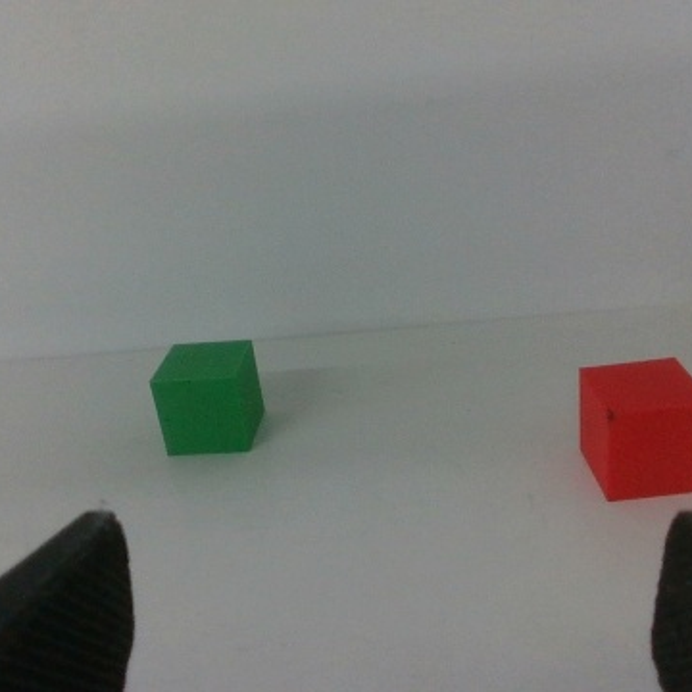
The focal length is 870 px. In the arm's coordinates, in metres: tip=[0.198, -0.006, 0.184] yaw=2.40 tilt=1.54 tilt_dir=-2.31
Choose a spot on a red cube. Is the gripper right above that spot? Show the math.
Red cube: at (644, 404)
Going straight down, the gripper lands: below the image
Offset right in the image: about 0.123 m
Offset up in the image: about 0.278 m
Image right, in the arm's axes = (cos(yaw), sin(yaw)) = (cos(2.40), sin(2.40)) = (-0.737, 0.675)
Image up, in the arm's axes = (-sin(yaw), cos(yaw)) = (-0.675, -0.737)
Move = offset right * image right + offset up * image up = 0.123 * (-0.737, 0.675) + 0.278 * (-0.675, -0.737) = (-0.278, -0.122) m
New position = tip + move = (0.198, -0.006) + (-0.278, -0.122) = (-0.080, -0.128) m
Length of the move = sqrt((-0.278)^2 + (-0.122)^2) = 0.304 m
Lined up (within 0.02 m)? 0.304 >= 0.02, so no
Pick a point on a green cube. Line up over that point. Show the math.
Green cube: at (204, 381)
Going straight down, the gripper lands: below the image
Offset right in the image: about -0.102 m
Offset up in the image: about 0.357 m
Image right, in the arm's axes = (cos(yaw), sin(yaw)) = (cos(2.40), sin(2.40)) = (-0.737, 0.675)
Image up, in the arm's axes = (-sin(yaw), cos(yaw)) = (-0.675, -0.737)
Move = offset right * image right + offset up * image up = -0.102 * (-0.737, 0.675) + 0.357 * (-0.675, -0.737) = (-0.166, -0.332) m
New position = tip + move = (0.198, -0.006) + (-0.166, -0.332) = (0.032, -0.338) m
Length of the move = sqrt((-0.166)^2 + (-0.332)^2) = 0.371 m
Already lined up (within 0.02 m)? 0.371 >= 0.02, so no
